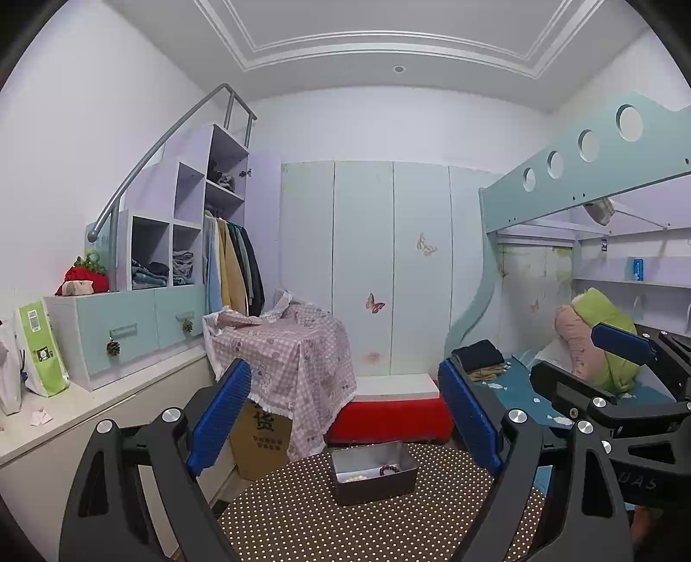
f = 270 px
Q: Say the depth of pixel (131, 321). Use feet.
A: 2.4
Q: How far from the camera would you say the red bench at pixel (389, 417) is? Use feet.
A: 4.7
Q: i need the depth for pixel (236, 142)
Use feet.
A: 4.7
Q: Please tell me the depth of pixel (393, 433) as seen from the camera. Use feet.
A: 4.7
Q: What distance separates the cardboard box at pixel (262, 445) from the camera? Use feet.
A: 3.6
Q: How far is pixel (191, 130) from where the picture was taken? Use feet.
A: 3.9
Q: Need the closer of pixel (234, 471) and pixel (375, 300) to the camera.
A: pixel (234, 471)
